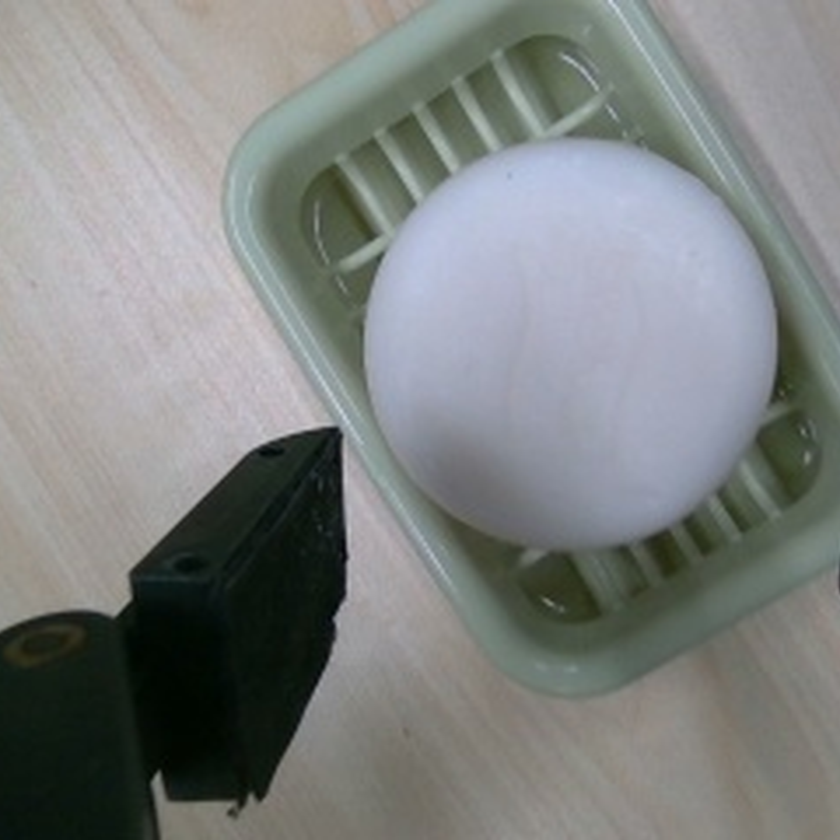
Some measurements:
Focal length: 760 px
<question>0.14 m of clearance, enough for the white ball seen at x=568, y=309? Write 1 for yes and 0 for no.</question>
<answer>1</answer>
